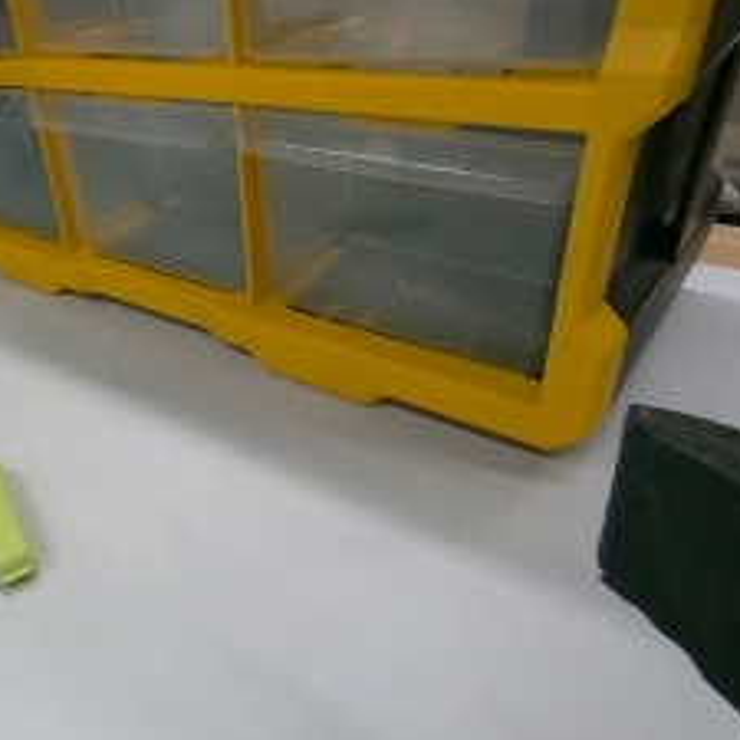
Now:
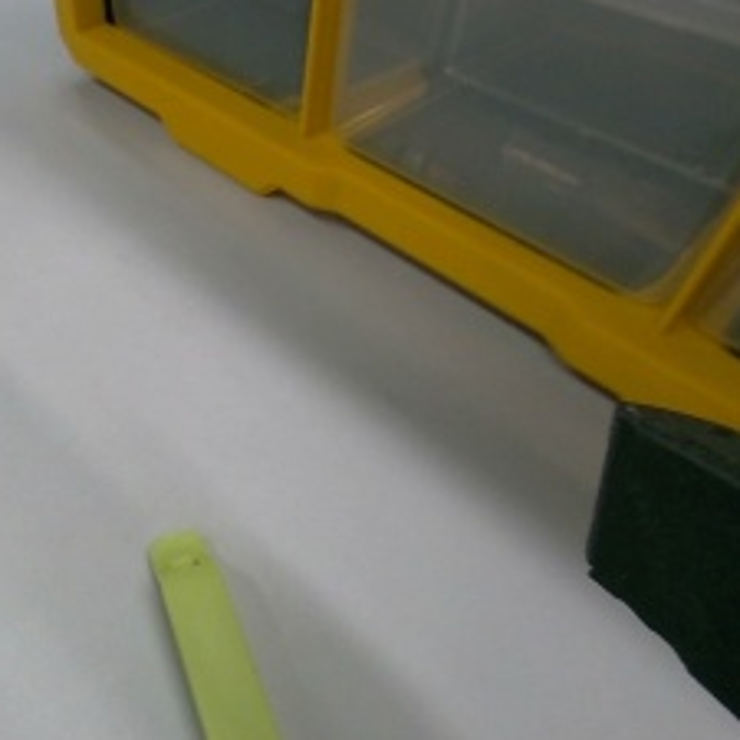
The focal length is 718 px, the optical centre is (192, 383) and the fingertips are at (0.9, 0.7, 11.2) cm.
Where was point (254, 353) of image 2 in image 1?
[42, 375]
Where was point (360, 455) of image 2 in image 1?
[101, 411]
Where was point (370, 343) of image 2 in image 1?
[115, 358]
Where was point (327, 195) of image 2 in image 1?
[86, 282]
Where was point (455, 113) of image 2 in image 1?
[173, 225]
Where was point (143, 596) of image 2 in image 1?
out of view
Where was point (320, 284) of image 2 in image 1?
[88, 334]
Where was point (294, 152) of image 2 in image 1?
[64, 262]
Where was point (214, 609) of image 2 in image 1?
out of view
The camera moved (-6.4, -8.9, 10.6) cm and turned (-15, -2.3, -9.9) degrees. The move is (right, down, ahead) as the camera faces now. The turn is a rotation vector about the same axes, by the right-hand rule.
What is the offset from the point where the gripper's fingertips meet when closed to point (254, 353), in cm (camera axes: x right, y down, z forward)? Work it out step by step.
In image 1: (42, 375)
Lens distortion: small
Corrected for the turn = (42, 375) rotated by (15, 2.3, 9.9) degrees = (87, 159)
Disparity in y = 159 − 353 = -194 px
Pixels from centre = 159 − 383 = -224 px
Depth = (focal length × move down − pixels from centre × move ahead) ÷ disparity = (718 × (-8.9) − (-224) × 10.6) ÷ (-194) = (-6390.2 − (-2374.4)) ÷ (-194) = -4015.8 ÷ (-194) = 20.7 cm
Right of the camera = (x − centre x) × depth ÷ focal length = (254 − 192) × 20.7 ÷ 718 = 1.8 cm
Down from the camera = (y − centre y) × depth ÷ focal length = (353 − 383) × 20.7 ÷ 718 = -0.9 cm
Offset = (right, down, depth) − fingertips = (1.8, -0.9, 20.7) − (0.9, 0.7, 11.2) = (0.9, -1.6, 9.5) cm
Between the fingers? no
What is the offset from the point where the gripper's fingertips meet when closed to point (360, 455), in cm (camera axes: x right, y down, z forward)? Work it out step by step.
In image 1: (101, 411)
Lens distortion: small
Corrected for the turn = (101, 411) rotated by (15, 2.3, 9.9) degrees = (141, 207)
Disparity in y = 207 − 455 = -248 px
Pixels from centre = 207 − 383 = -176 px
Depth = (focal length × move down − pixels from centre × move ahead) ÷ disparity = (718 × (-8.9) − (-176) × 10.6) ÷ (-248) = (-6390.2 − (-1865.6)) ÷ (-248) = -4524.6 ÷ (-248) = 18.2 cm
Right of the camera = (x − centre x) × depth ÷ focal length = (360 − 192) × 18.2 ÷ 718 = 4.3 cm
Down from the camera = (y − centre y) × depth ÷ focal length = (455 − 383) × 18.2 ÷ 718 = 1.8 cm
Offset = (right, down, depth) − fingertips = (4.3, 1.8, 18.2) − (0.9, 0.7, 11.2) = (3.4, 1.1, 7.0) cm
Between the fingers? no
